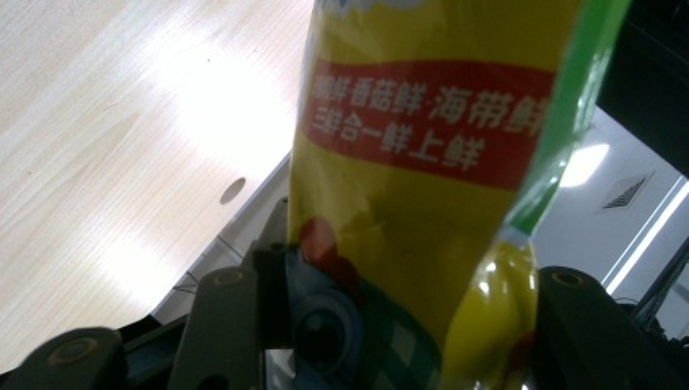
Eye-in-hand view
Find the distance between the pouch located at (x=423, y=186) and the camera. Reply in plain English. In this image, the depth of the pouch located at (x=423, y=186) is roughly 56 mm.
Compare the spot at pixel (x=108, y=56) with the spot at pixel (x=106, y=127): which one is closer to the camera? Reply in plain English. Measured from the camera, the closer of the spot at pixel (x=108, y=56) and the spot at pixel (x=106, y=127) is the spot at pixel (x=108, y=56).
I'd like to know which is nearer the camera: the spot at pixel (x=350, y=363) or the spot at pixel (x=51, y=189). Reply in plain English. Of the spot at pixel (x=350, y=363) and the spot at pixel (x=51, y=189), the lower depth value goes to the spot at pixel (x=350, y=363).
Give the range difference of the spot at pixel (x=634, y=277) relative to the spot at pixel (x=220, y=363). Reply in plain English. The spot at pixel (x=634, y=277) is farther from the camera than the spot at pixel (x=220, y=363) by 2412 mm.
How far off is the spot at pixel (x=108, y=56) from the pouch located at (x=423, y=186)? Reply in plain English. The distance from the pouch located at (x=423, y=186) to the spot at pixel (x=108, y=56) is 225 mm.
